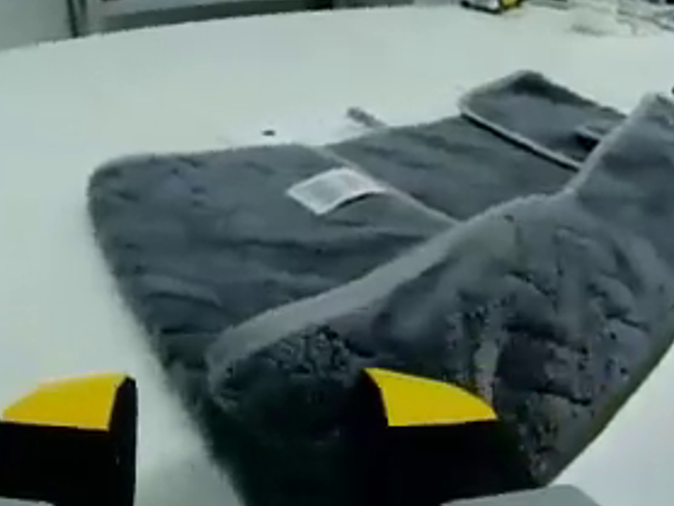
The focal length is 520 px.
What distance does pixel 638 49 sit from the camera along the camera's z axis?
2.713 feet

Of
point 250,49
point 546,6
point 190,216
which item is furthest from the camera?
point 546,6

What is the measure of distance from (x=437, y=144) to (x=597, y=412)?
0.239 m

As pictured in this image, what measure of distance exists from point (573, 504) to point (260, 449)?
9.1 centimetres

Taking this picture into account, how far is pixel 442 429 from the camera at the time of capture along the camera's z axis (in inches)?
3.67

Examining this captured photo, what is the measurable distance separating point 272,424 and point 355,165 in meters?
0.205

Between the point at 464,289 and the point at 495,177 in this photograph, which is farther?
the point at 495,177

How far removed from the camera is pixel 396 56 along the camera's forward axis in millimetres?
604

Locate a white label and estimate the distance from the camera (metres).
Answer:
(333,192), 0.266 metres

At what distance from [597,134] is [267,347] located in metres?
0.346

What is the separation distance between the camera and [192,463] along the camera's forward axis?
0.135 meters

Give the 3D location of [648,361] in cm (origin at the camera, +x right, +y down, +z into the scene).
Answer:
(11.6, 4.5, 16.3)

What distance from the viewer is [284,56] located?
589 mm

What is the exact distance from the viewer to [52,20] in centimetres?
198.8

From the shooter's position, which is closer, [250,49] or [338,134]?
[338,134]

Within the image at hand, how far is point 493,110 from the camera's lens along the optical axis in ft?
1.330

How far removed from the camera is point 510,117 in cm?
39.5

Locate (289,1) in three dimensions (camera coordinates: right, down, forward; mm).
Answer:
(-237, -1412, 2648)

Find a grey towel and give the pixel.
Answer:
[427,228]
